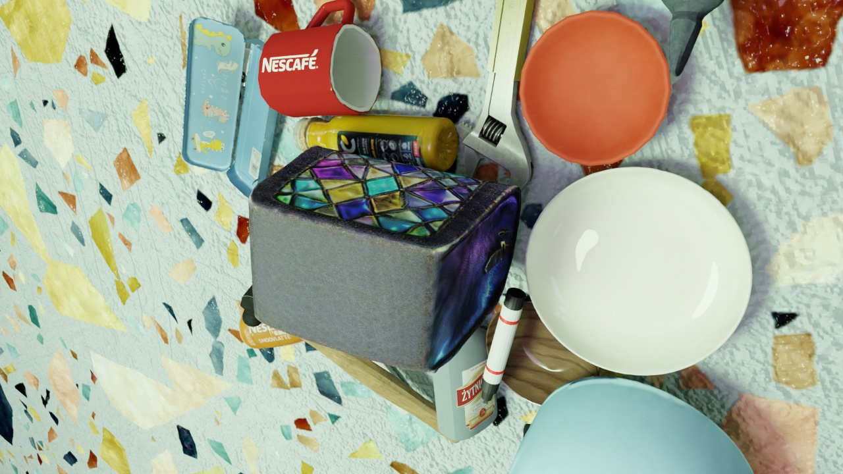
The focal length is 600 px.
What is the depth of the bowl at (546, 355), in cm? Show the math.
Opposite edges: (495, 314), (565, 383)
True size across the line of sight: about 10.0 cm
Size in pixels = sqrt((565 - 495)^2 + (383 - 314)^2) = 98 px
Distance from the camera = focal length * true size / size in pixels = 600 * 10.0 / 98 = 61.2 cm
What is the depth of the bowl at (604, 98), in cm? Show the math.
Opposite edges: (595, 10), (595, 166)
True size across the line of sight: about 12.9 cm
Size in pixels = 166 - 10 = 156 px
Distance from the camera = focal length * true size / size in pixels = 600 * 12.9 / 156 = 49.6 cm
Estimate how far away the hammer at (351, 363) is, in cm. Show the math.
Opposite edges: (239, 307), (437, 423)
True size across the line of sight: about 27.1 cm
Size in pixels = sqrt((437 - 239)^2 + (423 - 307)^2) = 229 px
Distance from the camera = focal length * true size / size in pixels = 600 * 27.1 / 229 = 71.0 cm
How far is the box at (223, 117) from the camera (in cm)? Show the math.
Opposite edges: (238, 29), (230, 181)
True size across the line of sight: about 18.4 cm
Size in pixels = sqrt((238 - 230)^2 + (181 - 29)^2) = 152 px
Distance from the camera = focal length * true size / size in pixels = 600 * 18.4 / 152 = 72.6 cm
